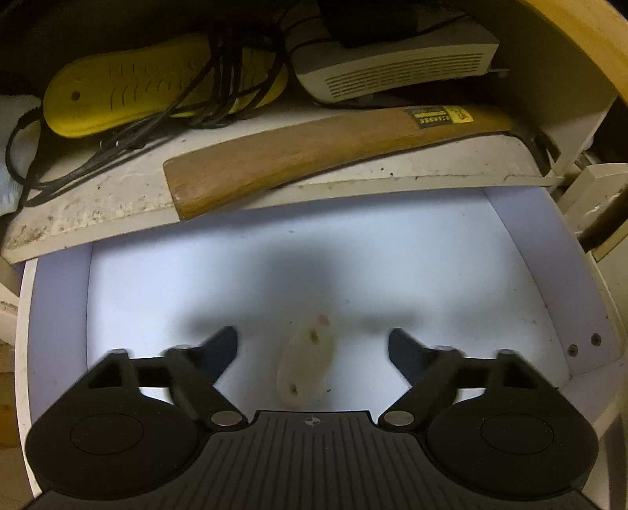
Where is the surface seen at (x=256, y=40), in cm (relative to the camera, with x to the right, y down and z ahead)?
(-3.3, -13.1, 13.2)

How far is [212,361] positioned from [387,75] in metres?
0.201

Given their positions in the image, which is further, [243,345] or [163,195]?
[243,345]

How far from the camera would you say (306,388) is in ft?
0.573

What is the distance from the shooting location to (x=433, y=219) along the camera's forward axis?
26.1 centimetres

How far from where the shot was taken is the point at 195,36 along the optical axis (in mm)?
114

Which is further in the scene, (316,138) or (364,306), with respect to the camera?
(364,306)

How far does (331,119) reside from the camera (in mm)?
137

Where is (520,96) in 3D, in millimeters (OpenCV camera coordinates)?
(222, -178, 212)

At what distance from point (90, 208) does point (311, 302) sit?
0.506ft

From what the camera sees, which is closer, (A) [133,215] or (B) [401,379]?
(A) [133,215]

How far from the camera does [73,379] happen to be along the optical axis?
13.1 centimetres

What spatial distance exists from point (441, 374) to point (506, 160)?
202 millimetres

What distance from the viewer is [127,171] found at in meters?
0.134

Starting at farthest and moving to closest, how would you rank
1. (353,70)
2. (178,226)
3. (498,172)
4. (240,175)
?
(178,226) → (498,172) → (353,70) → (240,175)

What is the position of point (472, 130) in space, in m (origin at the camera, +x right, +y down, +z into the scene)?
(0.119, -0.099, 0.177)

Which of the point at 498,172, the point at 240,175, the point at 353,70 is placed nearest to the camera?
the point at 240,175

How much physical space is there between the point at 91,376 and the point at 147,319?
117 millimetres

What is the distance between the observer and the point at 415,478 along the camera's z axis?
0.126 ft

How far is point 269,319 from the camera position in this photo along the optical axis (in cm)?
19.4

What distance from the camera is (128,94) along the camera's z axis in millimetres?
110

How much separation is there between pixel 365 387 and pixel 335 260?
9.7cm

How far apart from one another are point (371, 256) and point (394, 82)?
0.136 m
